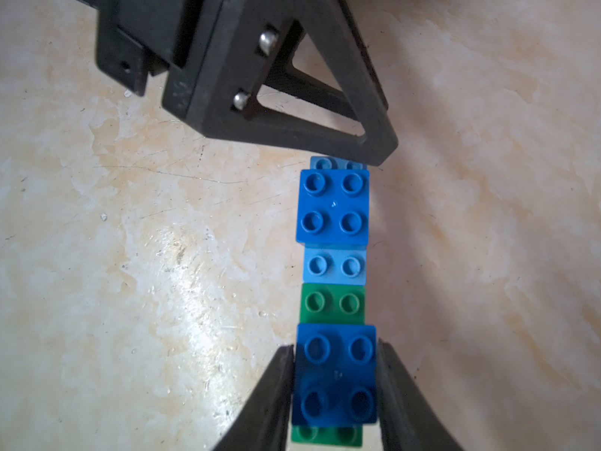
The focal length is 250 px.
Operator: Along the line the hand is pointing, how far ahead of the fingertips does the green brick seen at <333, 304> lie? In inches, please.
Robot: Approx. 0.7 inches.
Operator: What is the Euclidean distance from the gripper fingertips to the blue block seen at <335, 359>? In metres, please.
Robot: Something like 0.005 metres.
